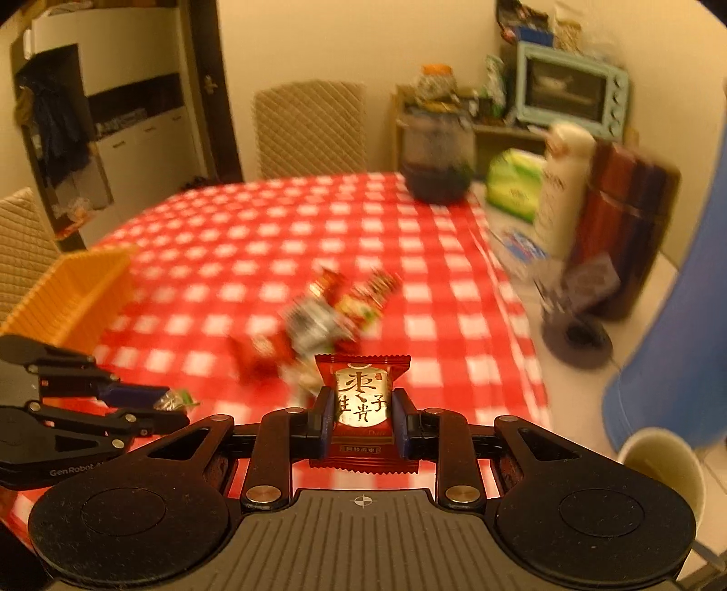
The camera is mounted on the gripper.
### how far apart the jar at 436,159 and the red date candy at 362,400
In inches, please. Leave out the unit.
19.0

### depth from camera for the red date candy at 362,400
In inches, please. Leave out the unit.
5.1

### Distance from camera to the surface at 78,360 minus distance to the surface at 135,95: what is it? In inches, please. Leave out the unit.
-67.2

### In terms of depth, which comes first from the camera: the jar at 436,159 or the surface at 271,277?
surface at 271,277

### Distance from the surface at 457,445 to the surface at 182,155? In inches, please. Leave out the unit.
133.8

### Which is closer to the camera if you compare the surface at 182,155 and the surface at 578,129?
surface at 578,129

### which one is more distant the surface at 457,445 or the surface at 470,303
surface at 470,303

